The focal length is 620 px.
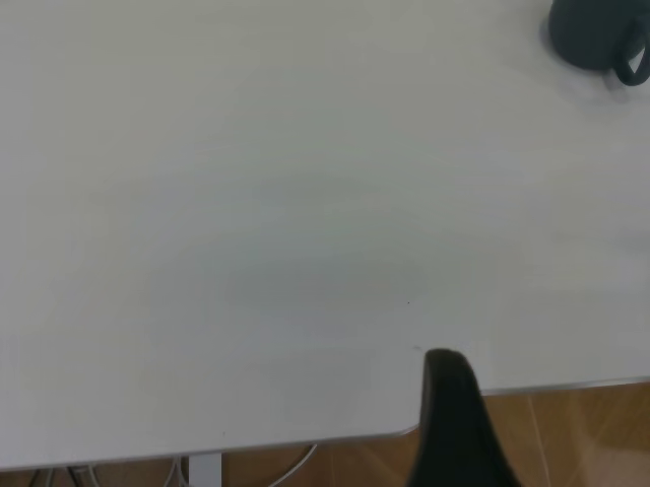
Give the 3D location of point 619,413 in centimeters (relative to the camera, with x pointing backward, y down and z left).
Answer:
(-131.6, 34.2, -60.1)

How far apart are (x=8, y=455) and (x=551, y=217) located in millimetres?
423

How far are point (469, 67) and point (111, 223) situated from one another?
0.334m

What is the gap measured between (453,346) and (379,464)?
0.841 meters

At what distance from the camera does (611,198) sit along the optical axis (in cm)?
49.7

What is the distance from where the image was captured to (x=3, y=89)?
1.780ft

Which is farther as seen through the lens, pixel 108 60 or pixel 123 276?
pixel 108 60

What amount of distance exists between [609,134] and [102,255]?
421mm

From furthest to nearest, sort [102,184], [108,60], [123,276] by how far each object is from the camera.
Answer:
[108,60] > [102,184] > [123,276]

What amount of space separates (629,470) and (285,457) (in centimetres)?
69.1

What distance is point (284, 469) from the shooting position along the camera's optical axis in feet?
3.974

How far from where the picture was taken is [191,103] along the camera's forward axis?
537 millimetres

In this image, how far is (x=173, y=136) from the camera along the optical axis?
0.522m

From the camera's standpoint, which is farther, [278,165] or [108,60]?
[108,60]

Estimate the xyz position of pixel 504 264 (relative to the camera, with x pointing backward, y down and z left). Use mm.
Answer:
(-472, 10, -130)

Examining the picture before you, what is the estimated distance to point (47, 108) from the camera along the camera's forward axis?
0.534 meters

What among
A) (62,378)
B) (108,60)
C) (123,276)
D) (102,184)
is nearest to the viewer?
(62,378)

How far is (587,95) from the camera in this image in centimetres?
54.2

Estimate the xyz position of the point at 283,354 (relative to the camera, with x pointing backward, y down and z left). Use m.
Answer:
(-0.441, 0.074, 0.034)

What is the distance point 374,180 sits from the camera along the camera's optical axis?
0.505 metres

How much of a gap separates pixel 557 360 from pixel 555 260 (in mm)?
79

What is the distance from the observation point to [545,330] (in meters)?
0.450

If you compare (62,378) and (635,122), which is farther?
(635,122)
